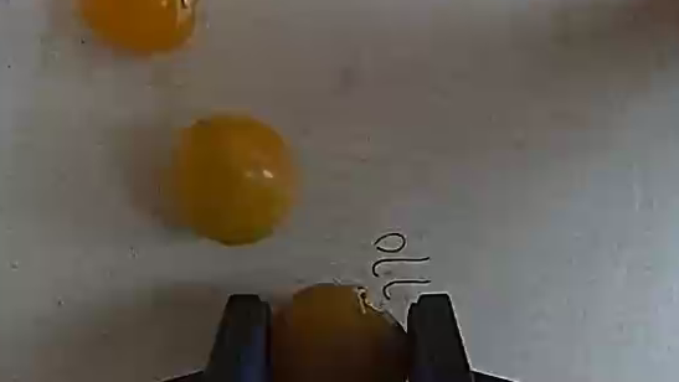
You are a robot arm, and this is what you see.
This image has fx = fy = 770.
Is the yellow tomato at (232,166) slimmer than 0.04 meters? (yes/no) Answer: Yes
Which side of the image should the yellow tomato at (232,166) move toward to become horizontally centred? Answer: right
